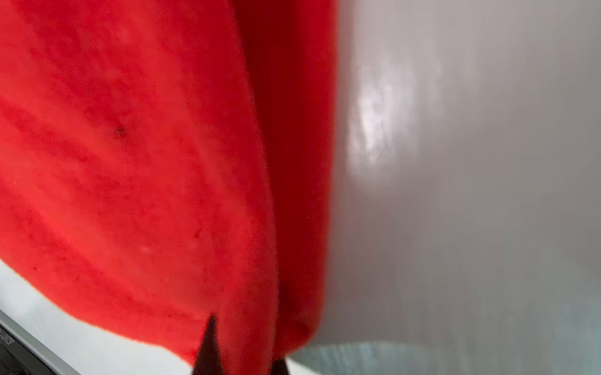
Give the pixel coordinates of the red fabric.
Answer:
(68,57)

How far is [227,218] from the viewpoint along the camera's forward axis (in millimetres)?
76

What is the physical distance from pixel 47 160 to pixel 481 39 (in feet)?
0.29

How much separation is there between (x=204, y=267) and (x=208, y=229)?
0.037ft

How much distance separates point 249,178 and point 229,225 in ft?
0.04

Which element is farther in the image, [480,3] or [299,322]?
[299,322]

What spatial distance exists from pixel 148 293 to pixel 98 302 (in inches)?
1.16

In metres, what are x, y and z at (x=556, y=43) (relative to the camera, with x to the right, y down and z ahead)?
(0.025, -0.014, 0.041)

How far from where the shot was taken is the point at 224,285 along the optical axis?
0.09 metres

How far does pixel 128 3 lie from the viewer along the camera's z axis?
47 mm

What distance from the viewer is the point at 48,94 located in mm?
66

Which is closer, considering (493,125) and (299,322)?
(493,125)

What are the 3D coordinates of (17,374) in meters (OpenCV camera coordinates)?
(-0.277, 0.171, 0.359)

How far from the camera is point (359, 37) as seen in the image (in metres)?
0.05

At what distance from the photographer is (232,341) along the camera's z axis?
0.08 m

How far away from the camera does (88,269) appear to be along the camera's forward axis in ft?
0.38

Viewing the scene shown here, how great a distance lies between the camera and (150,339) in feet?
0.39
